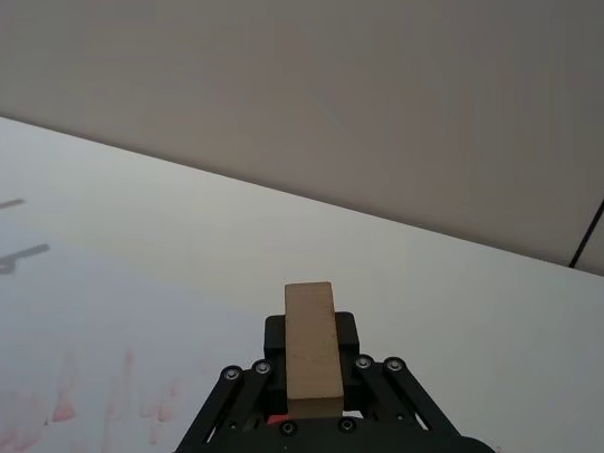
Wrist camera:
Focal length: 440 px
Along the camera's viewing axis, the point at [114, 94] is 0.505 m out.
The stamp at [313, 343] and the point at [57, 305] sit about 0.247 m from each other.
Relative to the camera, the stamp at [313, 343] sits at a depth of 0.149 m.
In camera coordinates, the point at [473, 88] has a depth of 0.363 m.
